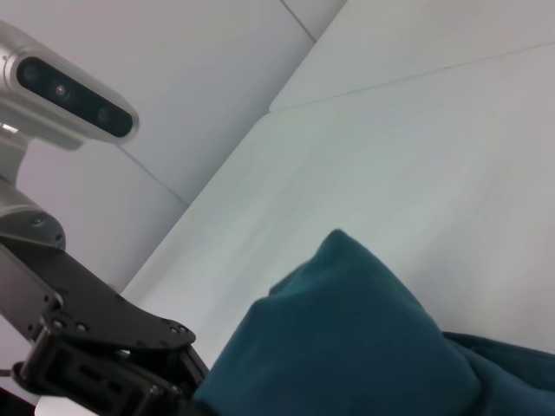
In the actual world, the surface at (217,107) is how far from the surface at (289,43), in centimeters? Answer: 19.1 centimeters
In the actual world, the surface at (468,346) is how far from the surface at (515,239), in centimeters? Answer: 8.4 centimeters
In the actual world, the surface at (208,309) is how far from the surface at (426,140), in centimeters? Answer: 30.3 centimeters
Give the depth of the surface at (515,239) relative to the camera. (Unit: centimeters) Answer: 35.5 centimeters
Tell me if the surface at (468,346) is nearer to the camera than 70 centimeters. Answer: Yes
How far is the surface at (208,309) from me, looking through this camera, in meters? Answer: 0.604 meters
